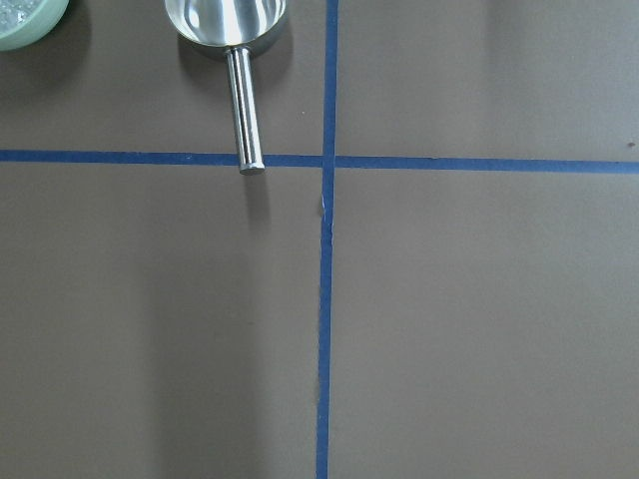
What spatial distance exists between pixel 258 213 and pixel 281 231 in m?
0.03

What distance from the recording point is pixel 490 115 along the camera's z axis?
0.39m

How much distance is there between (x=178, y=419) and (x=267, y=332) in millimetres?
104

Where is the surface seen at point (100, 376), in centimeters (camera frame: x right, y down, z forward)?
(-18.4, 11.6, 38.6)

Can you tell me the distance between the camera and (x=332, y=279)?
389mm

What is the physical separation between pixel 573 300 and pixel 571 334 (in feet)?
0.09

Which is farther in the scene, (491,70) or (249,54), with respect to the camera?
(491,70)

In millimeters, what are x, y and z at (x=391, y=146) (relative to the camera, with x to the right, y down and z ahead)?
(60, -78, 392)

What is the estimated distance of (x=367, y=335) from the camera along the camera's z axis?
389 millimetres

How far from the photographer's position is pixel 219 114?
1.283 ft

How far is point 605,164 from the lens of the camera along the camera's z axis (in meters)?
0.39

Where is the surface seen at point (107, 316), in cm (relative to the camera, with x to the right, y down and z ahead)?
(-17.9, 6.6, 38.7)

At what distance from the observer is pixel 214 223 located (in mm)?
390

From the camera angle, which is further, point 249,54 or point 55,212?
point 55,212

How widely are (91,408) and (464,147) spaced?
384 mm

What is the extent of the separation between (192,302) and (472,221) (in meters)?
0.25

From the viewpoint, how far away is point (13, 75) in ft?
1.28

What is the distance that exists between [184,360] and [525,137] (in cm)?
34.5

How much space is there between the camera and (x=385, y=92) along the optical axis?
39.3cm

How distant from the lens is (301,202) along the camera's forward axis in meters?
0.39
